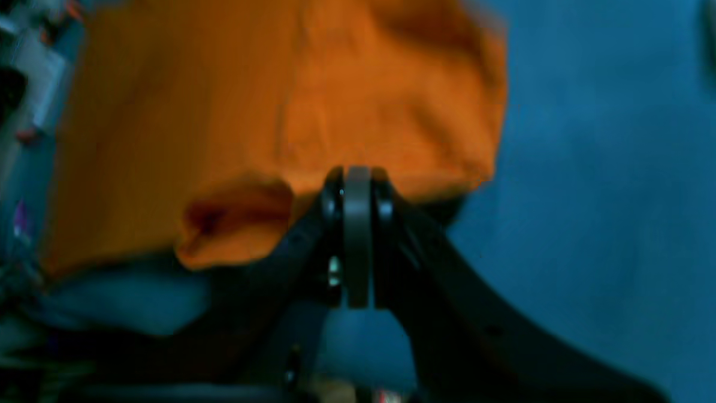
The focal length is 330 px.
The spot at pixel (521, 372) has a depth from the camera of 4.5 cm.
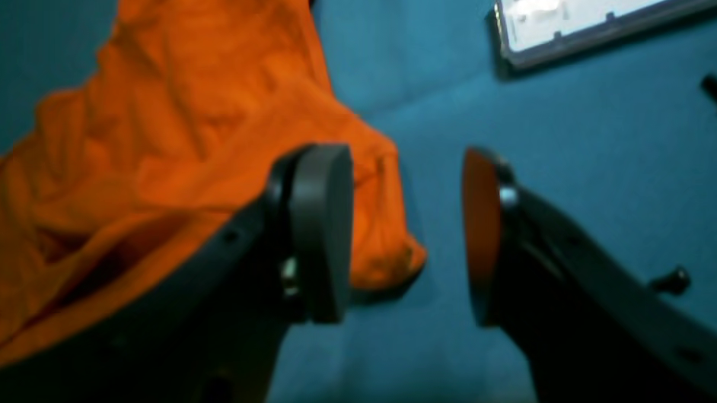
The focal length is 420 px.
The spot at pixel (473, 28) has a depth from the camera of 23.6 cm.
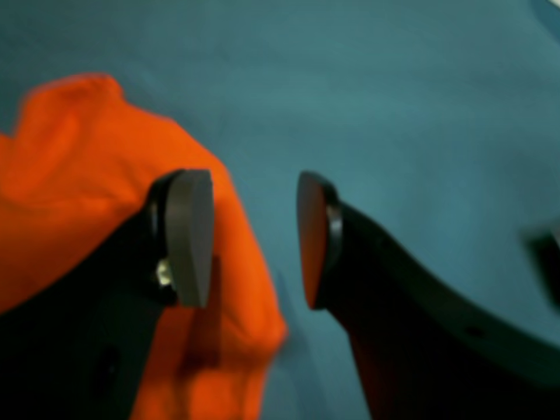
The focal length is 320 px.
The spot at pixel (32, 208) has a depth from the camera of 19.0 cm.
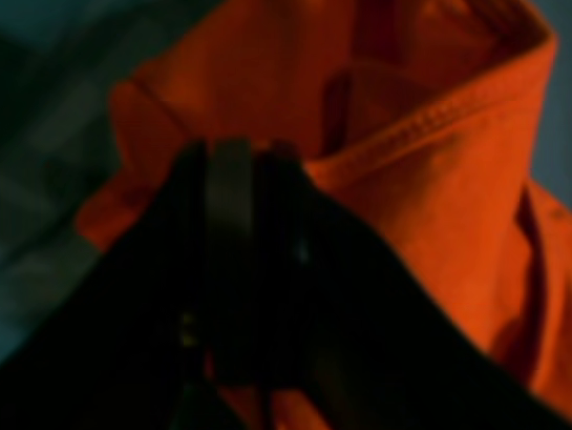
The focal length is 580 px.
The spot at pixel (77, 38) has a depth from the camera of 22.5 cm.
